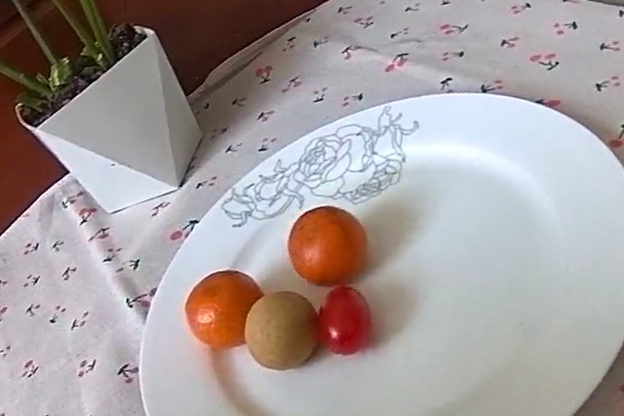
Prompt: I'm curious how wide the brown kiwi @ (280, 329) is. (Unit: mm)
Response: 25 mm

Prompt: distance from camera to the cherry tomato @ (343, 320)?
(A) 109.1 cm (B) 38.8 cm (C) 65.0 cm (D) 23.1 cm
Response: D

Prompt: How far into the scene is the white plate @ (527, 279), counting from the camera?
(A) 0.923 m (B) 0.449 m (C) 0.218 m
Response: C

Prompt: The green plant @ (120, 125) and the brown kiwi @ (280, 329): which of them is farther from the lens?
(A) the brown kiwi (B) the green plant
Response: B

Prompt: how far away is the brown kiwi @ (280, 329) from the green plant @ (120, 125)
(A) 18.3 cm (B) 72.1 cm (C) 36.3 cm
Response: A

